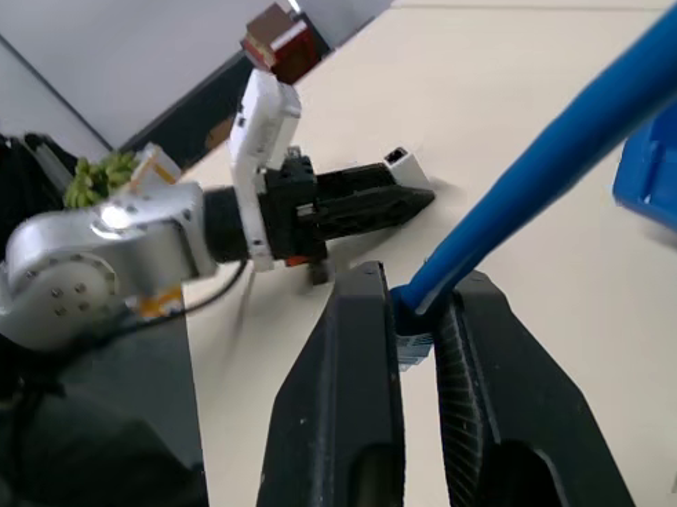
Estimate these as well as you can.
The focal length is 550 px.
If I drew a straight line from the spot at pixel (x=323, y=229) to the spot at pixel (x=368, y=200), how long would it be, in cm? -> 3 centimeters
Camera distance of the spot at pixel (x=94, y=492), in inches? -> 35 inches
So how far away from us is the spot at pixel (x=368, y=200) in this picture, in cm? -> 32 centimeters
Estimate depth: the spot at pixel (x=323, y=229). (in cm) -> 32 centimeters
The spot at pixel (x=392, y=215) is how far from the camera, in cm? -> 33 centimeters
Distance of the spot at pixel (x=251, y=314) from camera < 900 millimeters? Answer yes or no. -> yes
